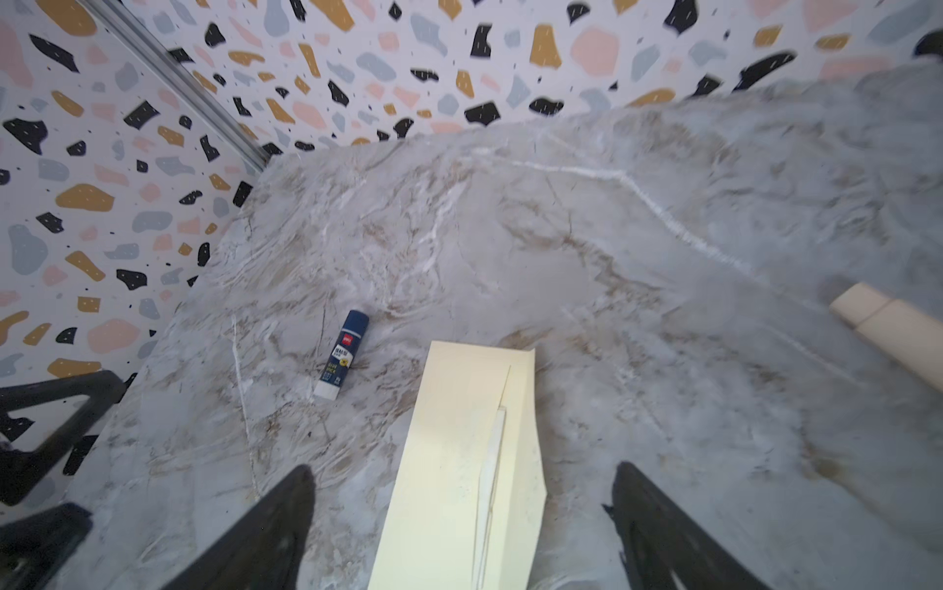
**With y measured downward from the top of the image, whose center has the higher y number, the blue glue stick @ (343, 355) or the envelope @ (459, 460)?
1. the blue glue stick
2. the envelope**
2. the envelope

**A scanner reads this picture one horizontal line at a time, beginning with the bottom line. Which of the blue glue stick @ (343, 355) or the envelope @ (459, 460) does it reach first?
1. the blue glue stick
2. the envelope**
2. the envelope

